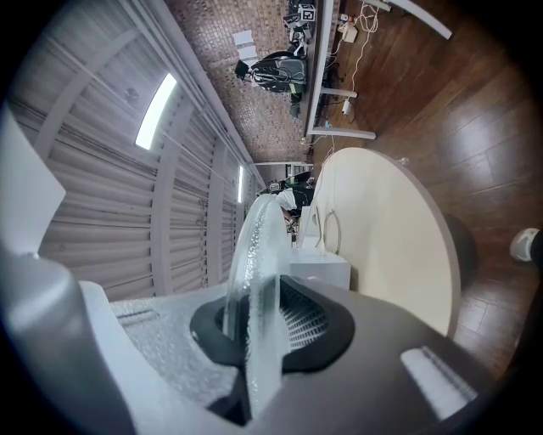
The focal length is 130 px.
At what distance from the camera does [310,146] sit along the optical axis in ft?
12.308

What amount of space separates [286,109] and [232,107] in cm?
121.4

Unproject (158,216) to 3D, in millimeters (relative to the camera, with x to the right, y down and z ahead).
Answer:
(-1622, 36, 1417)

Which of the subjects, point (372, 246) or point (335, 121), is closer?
point (372, 246)

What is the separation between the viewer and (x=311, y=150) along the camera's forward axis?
153.86 inches

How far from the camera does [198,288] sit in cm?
235.6

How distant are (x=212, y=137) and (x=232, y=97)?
4.031 ft

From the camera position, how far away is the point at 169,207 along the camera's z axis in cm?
153.0

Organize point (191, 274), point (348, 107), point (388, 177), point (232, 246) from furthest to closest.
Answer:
point (232, 246) → point (191, 274) → point (348, 107) → point (388, 177)

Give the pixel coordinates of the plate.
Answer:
(260,247)

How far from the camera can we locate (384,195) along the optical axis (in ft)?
0.572

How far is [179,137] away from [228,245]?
3308 mm

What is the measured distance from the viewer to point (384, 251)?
0.172 m

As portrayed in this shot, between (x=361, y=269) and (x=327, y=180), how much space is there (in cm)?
35.6

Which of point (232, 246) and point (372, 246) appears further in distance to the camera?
point (232, 246)

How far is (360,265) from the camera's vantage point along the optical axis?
0.802 feet

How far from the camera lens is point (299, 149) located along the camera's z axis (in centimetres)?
397.6

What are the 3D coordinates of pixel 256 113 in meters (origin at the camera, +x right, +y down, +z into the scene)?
(-0.432, -2.359, 2.552)
